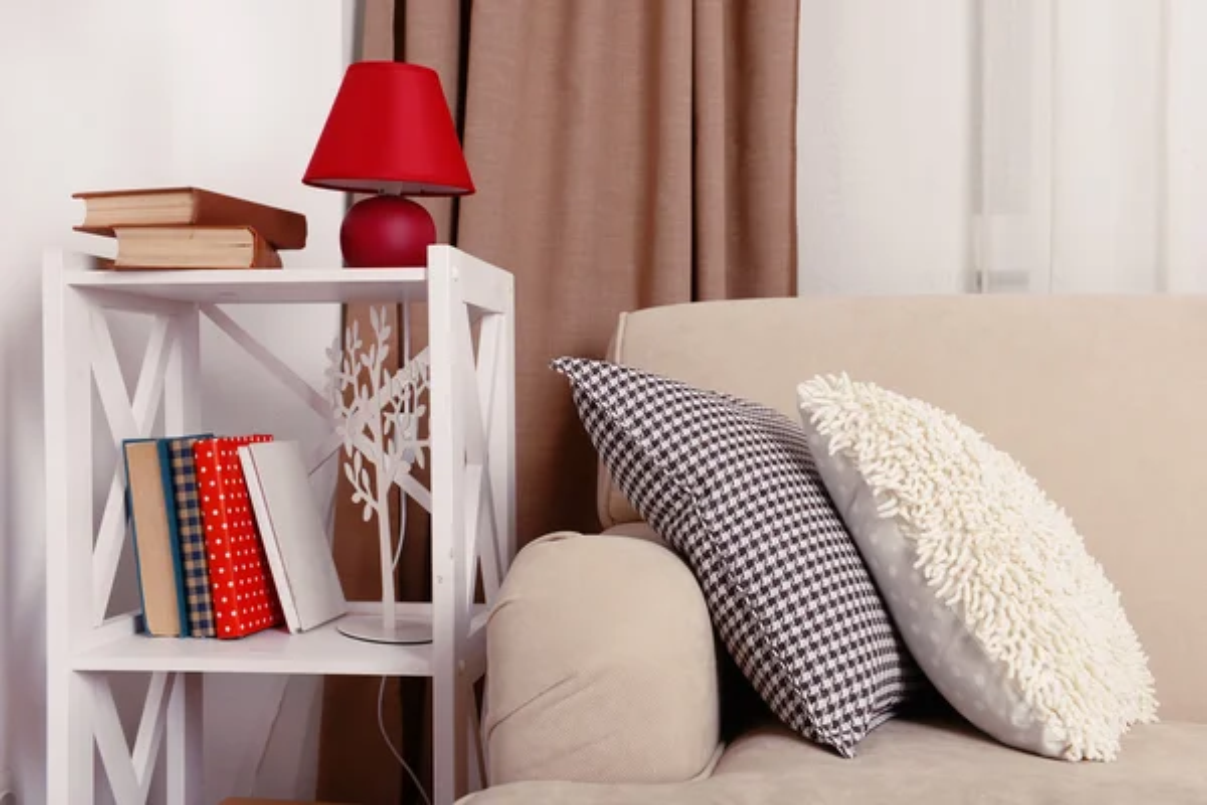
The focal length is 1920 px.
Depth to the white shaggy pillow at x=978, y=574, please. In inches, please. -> 66.9 inches.
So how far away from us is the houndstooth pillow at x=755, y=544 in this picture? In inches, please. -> 68.2 inches.
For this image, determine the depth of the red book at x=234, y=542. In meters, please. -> 2.061 meters.
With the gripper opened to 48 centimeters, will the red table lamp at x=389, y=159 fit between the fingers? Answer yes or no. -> Yes.
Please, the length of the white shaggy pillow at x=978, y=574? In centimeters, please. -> 42.9 centimeters.
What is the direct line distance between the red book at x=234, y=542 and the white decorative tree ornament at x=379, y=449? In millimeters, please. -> 184 millimeters.
